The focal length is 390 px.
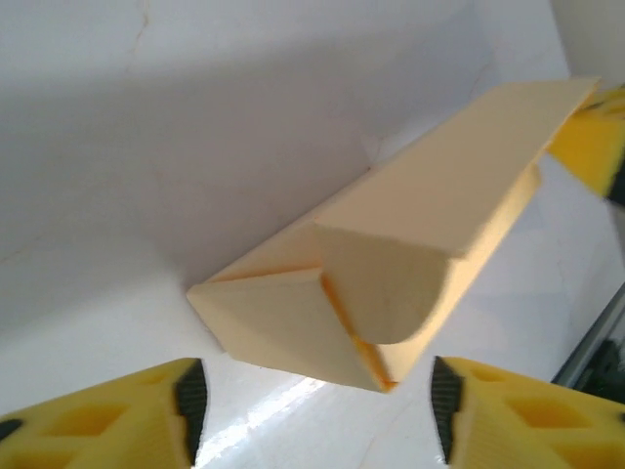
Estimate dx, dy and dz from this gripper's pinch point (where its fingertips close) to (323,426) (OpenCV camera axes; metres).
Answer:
(0.004, 0.074, 0.123)

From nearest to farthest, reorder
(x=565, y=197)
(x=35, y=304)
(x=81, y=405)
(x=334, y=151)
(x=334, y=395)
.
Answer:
(x=81, y=405)
(x=35, y=304)
(x=334, y=395)
(x=334, y=151)
(x=565, y=197)

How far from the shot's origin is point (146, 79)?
18.7cm

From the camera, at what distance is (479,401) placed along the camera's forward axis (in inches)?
2.71

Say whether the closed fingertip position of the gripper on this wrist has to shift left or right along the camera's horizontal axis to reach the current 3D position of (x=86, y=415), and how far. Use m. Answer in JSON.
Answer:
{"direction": "left", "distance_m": 0.044}

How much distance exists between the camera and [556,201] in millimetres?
433

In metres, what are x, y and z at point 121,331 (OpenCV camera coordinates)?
(-0.083, 0.042, 0.165)

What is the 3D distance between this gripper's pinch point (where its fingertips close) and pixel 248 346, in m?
0.075

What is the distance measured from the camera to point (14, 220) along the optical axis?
0.490ft

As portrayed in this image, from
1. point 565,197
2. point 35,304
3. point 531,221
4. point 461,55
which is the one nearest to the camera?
point 35,304

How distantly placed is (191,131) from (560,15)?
620mm

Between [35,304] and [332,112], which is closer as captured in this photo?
[35,304]

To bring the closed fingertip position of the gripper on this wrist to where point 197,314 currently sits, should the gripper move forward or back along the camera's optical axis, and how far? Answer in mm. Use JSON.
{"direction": "forward", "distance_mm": 92}

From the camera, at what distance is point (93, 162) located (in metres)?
0.168

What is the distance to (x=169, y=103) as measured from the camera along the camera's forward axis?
0.192m

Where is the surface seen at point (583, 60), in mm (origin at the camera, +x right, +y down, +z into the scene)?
(397, -255, 558)

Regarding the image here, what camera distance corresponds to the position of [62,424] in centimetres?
6.4

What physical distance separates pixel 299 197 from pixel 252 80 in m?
0.073

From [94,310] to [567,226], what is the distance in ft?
1.575

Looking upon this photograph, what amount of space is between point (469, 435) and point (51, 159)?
0.178 metres

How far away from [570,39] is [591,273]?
1.151 ft

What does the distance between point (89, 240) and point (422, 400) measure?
230mm

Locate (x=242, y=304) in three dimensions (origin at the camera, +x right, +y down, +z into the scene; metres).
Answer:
(-0.026, 0.026, 0.140)

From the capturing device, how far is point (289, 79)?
23.8 cm

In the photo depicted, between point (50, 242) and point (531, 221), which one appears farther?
point (531, 221)

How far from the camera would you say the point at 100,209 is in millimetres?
167
